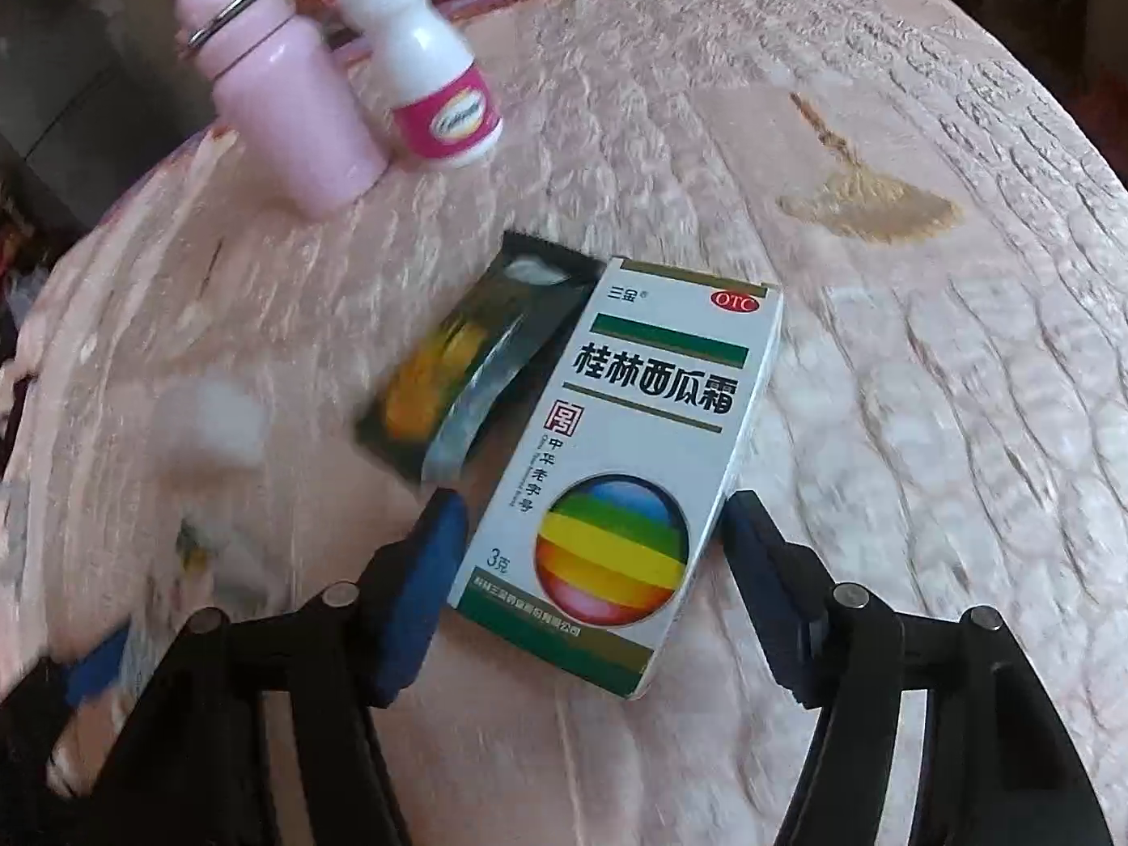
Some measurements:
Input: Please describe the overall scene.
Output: A gripper with dark jaws and blue pads reaches over a table with a pinkish, textured covering. A white and green carton with a rainbow-striped circle lies between the jaws, beside a dark packet, and two containers stand towards the back. Part of the left side is blurred, where another dark and blue device appears to be in motion.
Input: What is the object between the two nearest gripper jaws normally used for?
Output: It is normally used to hold and protect a medicinal product.
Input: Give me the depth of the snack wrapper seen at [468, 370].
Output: ~140 mm
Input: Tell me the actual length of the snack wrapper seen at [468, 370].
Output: ~86 mm
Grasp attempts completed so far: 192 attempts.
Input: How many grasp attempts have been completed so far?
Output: 192 attempts
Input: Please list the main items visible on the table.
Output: Medicine box, dark green and yellow packet, pink bottle, white bottle
